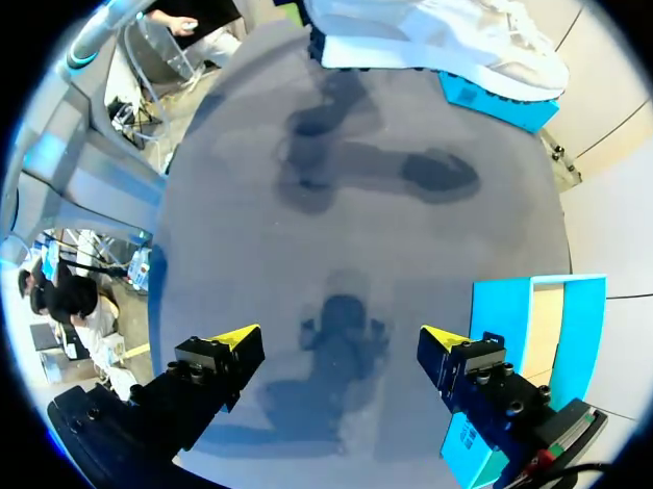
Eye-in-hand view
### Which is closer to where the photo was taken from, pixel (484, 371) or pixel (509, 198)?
Pixel (484, 371).

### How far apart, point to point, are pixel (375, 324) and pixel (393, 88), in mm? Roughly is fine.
~491 millimetres.

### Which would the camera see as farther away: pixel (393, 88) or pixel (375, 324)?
Pixel (393, 88).

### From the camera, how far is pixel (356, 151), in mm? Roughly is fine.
~367 millimetres.

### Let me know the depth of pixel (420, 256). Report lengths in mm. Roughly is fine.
~324 millimetres.

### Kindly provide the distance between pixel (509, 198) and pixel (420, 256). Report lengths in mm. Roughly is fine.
~251 millimetres.

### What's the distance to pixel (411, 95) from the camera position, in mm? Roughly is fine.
~385 millimetres.

